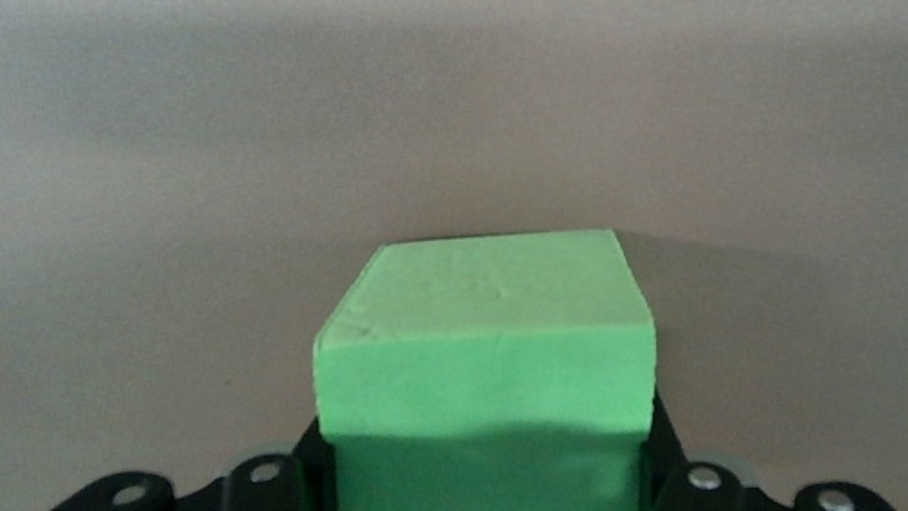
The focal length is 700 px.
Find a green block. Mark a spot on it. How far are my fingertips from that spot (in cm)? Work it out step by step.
Where the fingertips would meet: at (499, 431), depth ≈ 16.4 cm
Green block: at (484, 366), depth ≈ 11.5 cm
Ahead = object depth - fingertip depth = 11.5 - 16.4 = -4.9 cm
Right of the fingertips ≈ 0.1 cm
Down from the fingertips ≈ -3.0 cm
Total distance = √(ahead² + right² + down²) = √((-4.9)² + 0.1² + (-3.0)²) = 5.7 cm
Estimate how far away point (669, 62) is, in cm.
15.9
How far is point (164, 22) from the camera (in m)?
0.162
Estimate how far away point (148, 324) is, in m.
0.187
